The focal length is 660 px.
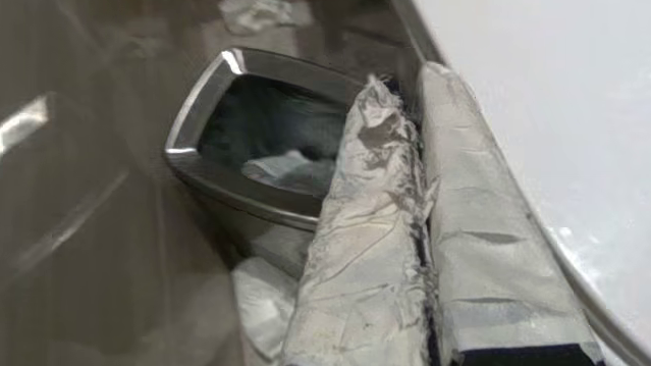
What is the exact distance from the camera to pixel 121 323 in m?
0.594

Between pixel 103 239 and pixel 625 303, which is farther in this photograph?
pixel 103 239

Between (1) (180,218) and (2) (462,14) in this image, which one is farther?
(1) (180,218)

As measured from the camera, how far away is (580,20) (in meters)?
0.552

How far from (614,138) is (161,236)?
0.482 meters

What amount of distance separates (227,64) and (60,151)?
30.0cm

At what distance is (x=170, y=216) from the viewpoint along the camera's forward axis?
0.793 m

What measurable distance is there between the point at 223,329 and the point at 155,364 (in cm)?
25.1

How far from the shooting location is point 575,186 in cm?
49.3

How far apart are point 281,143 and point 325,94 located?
0.137 m

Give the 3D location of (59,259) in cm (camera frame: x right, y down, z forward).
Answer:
(-19.9, 5.7, 50.7)

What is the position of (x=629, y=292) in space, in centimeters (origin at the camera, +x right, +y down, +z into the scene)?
(21.2, 7.6, 45.8)

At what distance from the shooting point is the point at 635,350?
1.474 feet

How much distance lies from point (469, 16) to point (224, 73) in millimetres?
344

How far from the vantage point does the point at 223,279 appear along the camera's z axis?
953mm

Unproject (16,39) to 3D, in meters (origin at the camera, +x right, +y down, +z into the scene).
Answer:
(-0.241, -0.113, 0.516)

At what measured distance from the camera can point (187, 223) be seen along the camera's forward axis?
2.818 ft

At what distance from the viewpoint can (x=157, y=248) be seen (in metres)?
0.730

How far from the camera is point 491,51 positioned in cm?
55.5

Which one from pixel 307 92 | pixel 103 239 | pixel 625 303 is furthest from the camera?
pixel 307 92

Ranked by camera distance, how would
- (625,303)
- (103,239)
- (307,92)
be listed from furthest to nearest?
1. (307,92)
2. (103,239)
3. (625,303)

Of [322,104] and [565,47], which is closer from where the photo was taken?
[565,47]

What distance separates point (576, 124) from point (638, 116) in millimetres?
49
